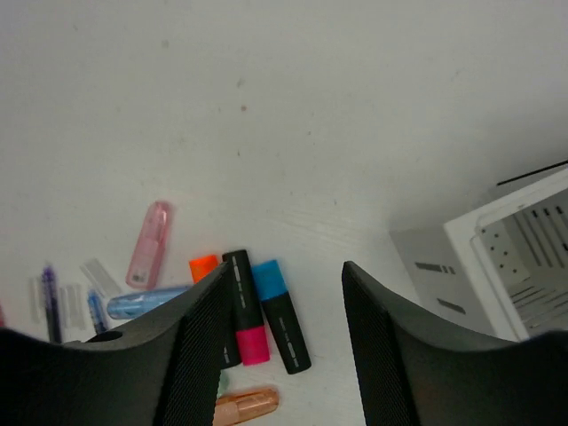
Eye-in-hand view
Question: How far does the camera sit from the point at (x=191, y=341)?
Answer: The camera is separated from the point at (x=191, y=341) by 0.083 m.

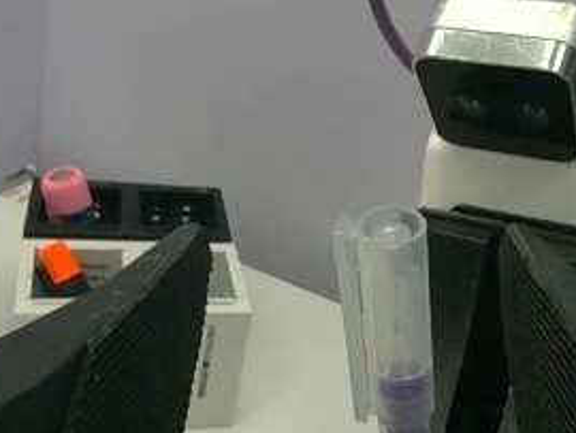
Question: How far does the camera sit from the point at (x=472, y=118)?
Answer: The camera is separated from the point at (x=472, y=118) by 0.217 m.

